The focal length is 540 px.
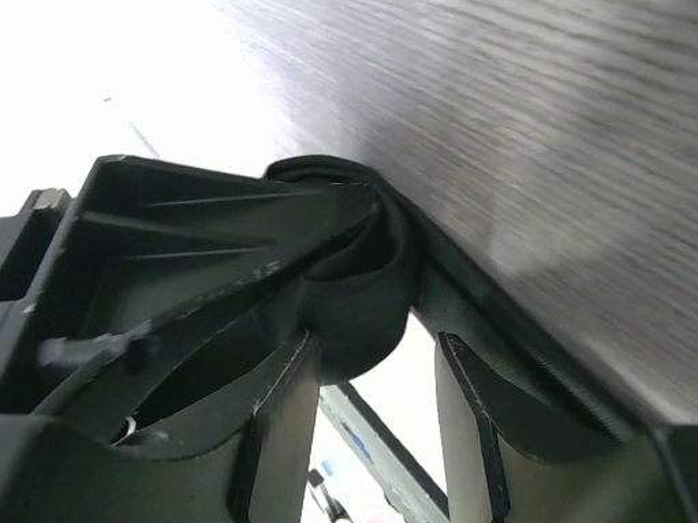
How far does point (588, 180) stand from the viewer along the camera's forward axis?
0.095 m

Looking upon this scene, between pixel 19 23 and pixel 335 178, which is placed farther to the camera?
pixel 19 23

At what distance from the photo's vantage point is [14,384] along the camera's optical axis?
0.110m

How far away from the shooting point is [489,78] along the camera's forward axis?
0.104 m

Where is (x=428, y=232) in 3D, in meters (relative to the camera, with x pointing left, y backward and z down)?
(-0.023, -0.153, -0.008)

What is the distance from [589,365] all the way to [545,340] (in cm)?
1.2

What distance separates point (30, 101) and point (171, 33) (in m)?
0.544

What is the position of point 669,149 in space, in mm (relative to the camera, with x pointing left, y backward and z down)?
(-49, -78, -17)

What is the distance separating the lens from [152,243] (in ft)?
0.482

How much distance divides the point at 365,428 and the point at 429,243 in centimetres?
25.6

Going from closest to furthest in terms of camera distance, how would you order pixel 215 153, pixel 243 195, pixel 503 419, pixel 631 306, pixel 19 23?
pixel 503 419, pixel 631 306, pixel 243 195, pixel 215 153, pixel 19 23

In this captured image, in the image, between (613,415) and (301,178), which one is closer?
(613,415)

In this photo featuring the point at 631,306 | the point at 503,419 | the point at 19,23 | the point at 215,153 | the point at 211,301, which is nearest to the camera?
the point at 503,419

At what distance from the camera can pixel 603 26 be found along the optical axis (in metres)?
0.078

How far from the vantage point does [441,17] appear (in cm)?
10.7

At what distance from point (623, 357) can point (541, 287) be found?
2.4 centimetres

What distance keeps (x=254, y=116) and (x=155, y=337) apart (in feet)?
0.480

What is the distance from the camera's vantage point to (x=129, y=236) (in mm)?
146

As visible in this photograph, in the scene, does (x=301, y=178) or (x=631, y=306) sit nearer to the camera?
(x=631, y=306)

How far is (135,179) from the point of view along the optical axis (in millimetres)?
159

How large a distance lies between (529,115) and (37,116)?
791mm

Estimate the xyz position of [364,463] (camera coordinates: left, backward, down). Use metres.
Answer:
(-0.013, -0.450, 0.172)

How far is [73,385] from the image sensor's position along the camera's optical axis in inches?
4.25
